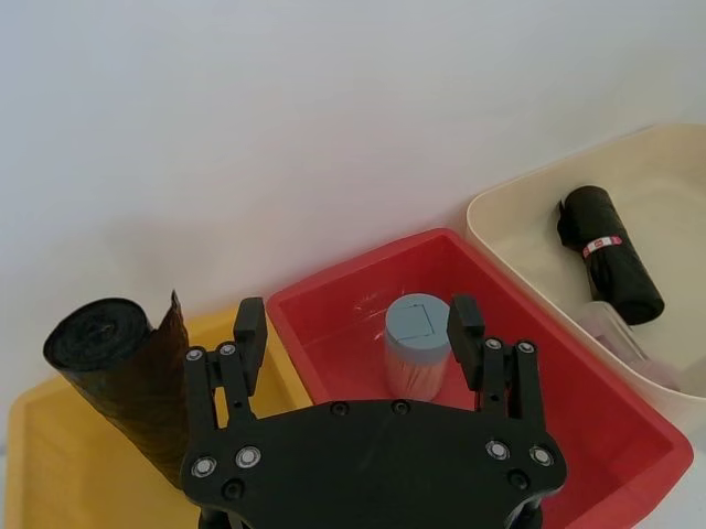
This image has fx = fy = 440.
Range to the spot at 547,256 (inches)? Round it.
19

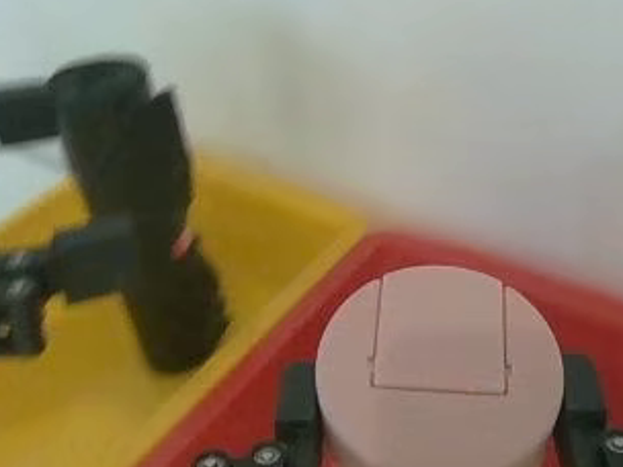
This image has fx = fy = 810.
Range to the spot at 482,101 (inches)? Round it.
13

